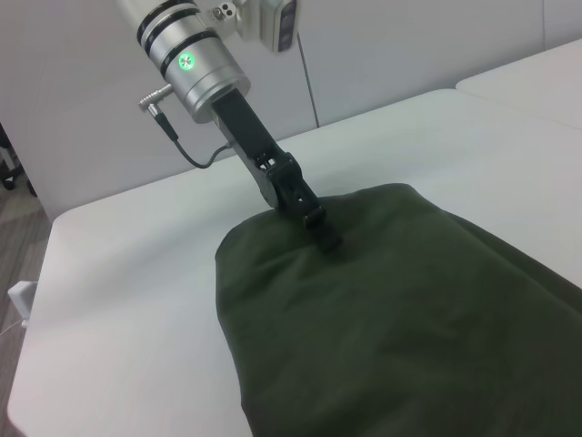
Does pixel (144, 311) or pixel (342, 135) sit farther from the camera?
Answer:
pixel (342, 135)
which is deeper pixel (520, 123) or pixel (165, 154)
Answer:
pixel (165, 154)
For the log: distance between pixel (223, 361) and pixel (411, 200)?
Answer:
9.3 inches
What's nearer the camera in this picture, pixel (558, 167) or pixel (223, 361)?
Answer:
pixel (223, 361)
